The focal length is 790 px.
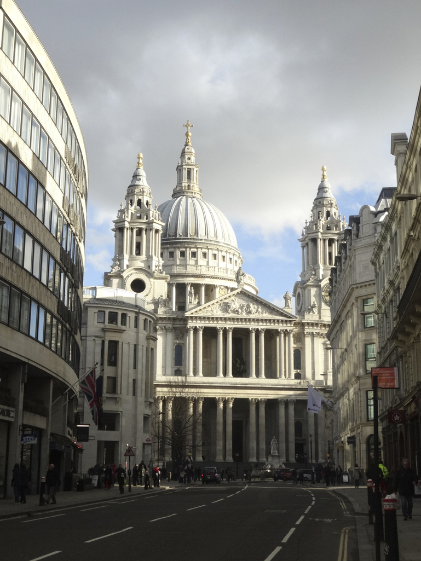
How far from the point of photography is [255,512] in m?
29.4

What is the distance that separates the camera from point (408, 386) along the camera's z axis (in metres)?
42.4

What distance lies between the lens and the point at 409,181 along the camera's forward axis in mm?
38651

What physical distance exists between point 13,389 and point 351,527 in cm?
2000

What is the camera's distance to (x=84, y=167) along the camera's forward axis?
54.9 metres

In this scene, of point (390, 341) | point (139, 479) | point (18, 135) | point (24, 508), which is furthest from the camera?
point (139, 479)

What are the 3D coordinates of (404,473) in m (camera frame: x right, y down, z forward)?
(6.41, 6.37, 26.06)

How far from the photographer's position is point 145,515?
27413 mm

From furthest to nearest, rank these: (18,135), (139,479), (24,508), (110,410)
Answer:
(110,410) > (139,479) > (18,135) > (24,508)

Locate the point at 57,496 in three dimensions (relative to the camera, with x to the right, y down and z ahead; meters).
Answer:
(-8.24, 11.60, 42.53)

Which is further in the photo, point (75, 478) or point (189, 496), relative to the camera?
point (75, 478)

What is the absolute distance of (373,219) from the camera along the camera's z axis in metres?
64.8

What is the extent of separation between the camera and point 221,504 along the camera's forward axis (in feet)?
111

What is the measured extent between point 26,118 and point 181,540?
24830mm

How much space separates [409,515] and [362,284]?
4035 centimetres

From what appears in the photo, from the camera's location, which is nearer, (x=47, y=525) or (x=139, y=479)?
(x=47, y=525)

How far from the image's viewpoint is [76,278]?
5311cm

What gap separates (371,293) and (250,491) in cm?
2051

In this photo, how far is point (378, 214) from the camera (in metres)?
64.4

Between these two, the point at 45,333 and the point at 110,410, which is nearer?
the point at 45,333

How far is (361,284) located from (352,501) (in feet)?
96.4

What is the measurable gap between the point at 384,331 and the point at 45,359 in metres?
22.9

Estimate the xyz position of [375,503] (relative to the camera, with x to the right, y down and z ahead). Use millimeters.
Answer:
(3391, 4596, 16263)
